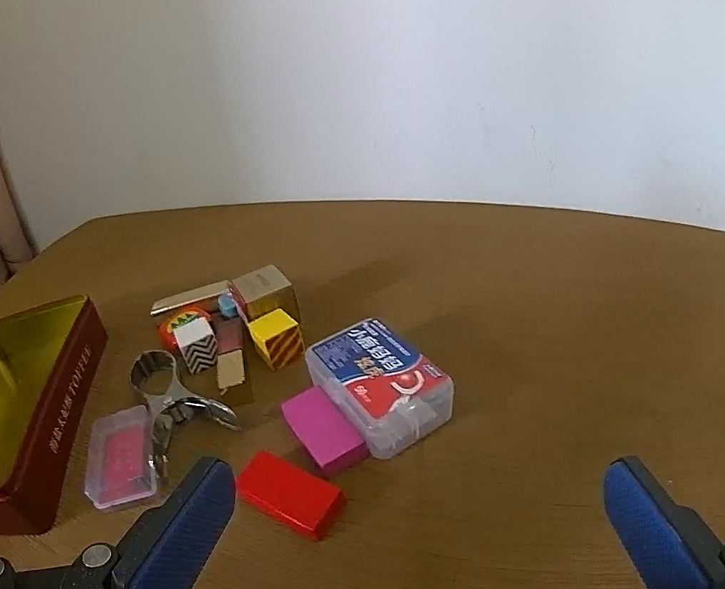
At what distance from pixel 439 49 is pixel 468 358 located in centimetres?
31.7

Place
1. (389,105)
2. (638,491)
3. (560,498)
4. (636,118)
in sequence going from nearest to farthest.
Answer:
1. (638,491)
2. (560,498)
3. (636,118)
4. (389,105)

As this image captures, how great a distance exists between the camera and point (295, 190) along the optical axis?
0.544m

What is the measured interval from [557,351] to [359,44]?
1.199 ft

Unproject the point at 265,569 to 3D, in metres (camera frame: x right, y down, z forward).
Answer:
(-0.051, 0.130, 0.177)

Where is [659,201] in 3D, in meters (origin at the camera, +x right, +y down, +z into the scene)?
(0.322, -0.111, 0.394)

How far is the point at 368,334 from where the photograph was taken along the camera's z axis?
0.265 metres

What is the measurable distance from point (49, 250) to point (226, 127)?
36.8 centimetres

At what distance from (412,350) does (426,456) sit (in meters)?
0.063

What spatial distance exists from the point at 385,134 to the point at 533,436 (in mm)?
365

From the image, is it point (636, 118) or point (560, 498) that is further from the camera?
point (636, 118)

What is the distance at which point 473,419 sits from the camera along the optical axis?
9.20 inches

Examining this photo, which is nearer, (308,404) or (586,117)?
(308,404)

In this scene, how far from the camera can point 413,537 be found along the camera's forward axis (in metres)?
0.182

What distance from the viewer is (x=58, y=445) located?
9.12 inches

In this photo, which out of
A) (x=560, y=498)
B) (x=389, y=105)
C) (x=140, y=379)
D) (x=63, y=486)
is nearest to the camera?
(x=560, y=498)

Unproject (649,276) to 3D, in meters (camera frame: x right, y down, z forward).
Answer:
(0.248, -0.020, 0.321)

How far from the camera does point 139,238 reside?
51.6 cm

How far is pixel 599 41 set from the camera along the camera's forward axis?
0.331 meters

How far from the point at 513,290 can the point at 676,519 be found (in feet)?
0.909

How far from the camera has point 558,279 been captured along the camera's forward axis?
0.332m

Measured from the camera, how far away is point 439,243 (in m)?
0.399

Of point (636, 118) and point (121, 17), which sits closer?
point (636, 118)
